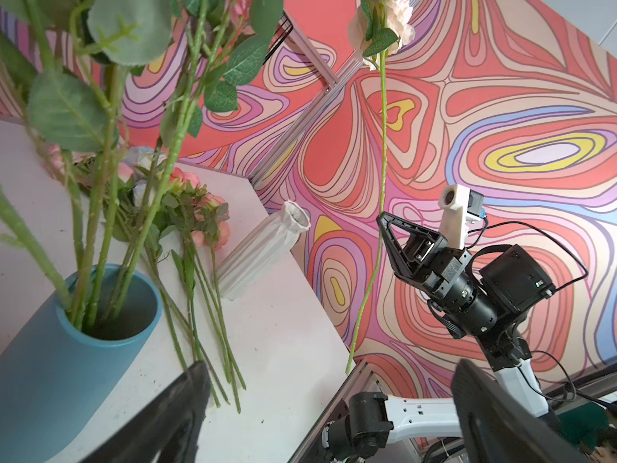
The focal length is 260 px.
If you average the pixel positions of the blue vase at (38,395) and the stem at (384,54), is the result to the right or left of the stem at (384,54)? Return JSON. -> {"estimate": "left"}
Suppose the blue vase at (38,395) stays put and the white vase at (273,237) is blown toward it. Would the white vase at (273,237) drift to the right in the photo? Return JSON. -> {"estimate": "no"}
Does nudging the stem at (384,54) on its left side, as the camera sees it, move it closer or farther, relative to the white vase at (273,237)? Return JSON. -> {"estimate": "farther"}
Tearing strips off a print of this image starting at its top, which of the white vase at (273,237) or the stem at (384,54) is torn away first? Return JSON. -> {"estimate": "the stem"}
